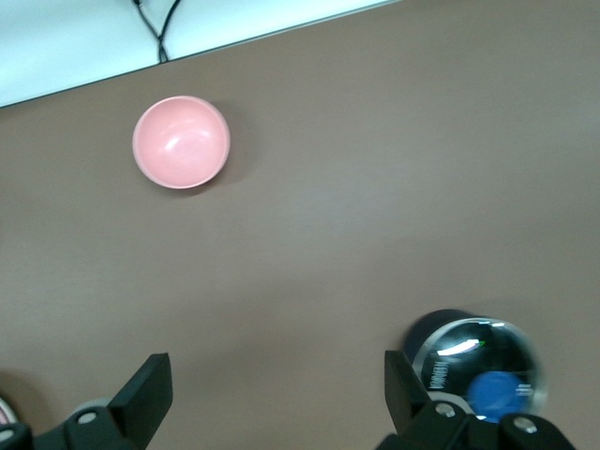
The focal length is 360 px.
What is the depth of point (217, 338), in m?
0.565
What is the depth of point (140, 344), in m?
0.562
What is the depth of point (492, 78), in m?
0.581
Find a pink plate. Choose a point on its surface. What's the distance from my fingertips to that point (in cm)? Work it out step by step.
Where the fingertips would meet: pixel (278, 358), depth ~ 16.4 cm
Pink plate: pixel (182, 133), depth ~ 55.7 cm
Forward = object depth - fingertip depth = 55.7 - 16.4 = 39.3 cm
Right of the fingertips ~ -17.4 cm
Down from the fingertips ~ -20.3 cm
Straight-line distance = sqrt(forward**2 + right**2 + down**2) = sqrt(39.3**2 + (-17.4)**2 + (-20.3)**2) = 47.5 cm
